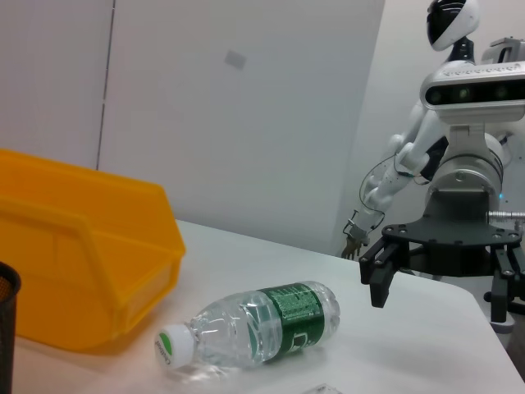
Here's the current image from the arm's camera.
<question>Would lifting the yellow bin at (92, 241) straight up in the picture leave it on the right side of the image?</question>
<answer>No</answer>
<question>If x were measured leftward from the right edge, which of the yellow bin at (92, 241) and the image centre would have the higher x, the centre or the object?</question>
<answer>The object</answer>
